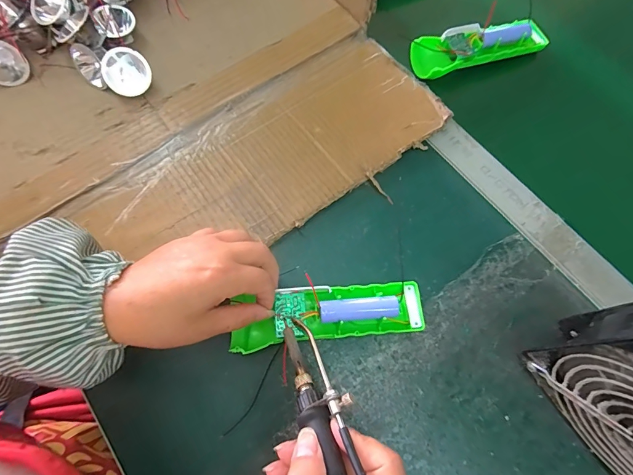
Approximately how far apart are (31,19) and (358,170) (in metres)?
0.38

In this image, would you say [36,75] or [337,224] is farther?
[36,75]

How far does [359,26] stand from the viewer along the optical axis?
0.42 metres

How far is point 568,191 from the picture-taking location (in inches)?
20.97

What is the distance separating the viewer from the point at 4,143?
1.182 ft

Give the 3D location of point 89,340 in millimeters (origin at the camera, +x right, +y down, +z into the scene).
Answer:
(-138, 63, 219)

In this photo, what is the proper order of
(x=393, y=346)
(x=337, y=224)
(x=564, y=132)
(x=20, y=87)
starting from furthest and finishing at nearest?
(x=564, y=132) > (x=20, y=87) > (x=337, y=224) > (x=393, y=346)

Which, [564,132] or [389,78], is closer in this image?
[389,78]

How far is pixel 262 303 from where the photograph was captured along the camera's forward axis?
282 millimetres

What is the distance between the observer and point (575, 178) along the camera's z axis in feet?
1.73

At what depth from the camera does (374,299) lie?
0.983 feet

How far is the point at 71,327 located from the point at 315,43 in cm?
37.1

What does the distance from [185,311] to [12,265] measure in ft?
0.35

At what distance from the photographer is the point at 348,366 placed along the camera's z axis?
307mm

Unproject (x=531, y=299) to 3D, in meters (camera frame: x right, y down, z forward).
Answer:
(0.194, 0.056, 0.327)

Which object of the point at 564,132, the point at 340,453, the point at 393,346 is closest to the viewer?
the point at 340,453

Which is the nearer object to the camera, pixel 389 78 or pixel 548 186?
pixel 389 78

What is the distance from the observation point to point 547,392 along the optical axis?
0.30 metres

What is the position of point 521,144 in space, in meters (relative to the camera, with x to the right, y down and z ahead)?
(0.317, -0.143, 0.559)

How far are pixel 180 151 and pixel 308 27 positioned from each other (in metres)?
0.21

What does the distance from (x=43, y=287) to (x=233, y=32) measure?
1.121 feet

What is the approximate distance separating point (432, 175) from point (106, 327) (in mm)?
314

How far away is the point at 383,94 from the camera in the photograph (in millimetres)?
399
